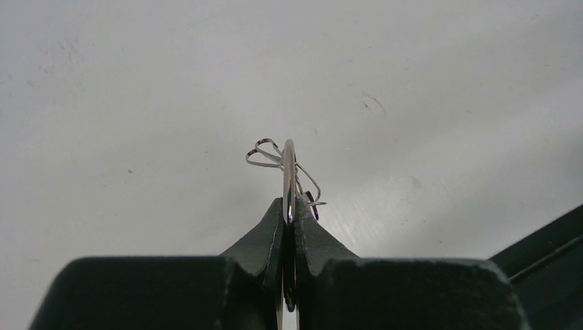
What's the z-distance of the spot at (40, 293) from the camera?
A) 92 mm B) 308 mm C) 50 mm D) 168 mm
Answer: B
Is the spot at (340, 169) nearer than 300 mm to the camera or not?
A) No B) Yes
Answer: A
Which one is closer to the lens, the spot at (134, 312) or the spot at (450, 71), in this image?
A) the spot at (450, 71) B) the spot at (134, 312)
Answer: B
